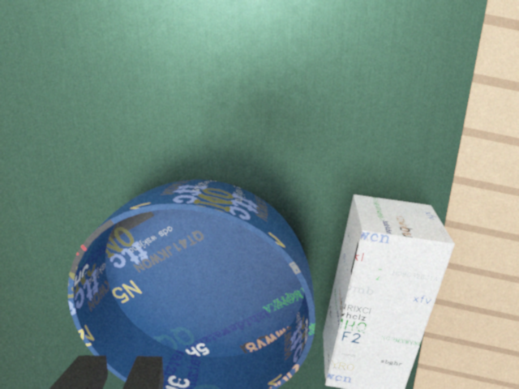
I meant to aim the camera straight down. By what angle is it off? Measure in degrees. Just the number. 24
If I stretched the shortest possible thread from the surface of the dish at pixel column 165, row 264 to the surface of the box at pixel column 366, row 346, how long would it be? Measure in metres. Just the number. 0.011
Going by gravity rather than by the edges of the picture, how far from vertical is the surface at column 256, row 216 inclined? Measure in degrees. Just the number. 2
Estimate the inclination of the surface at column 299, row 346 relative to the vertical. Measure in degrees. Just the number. 2
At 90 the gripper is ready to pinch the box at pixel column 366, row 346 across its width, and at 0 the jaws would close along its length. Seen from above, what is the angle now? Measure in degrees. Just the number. 85
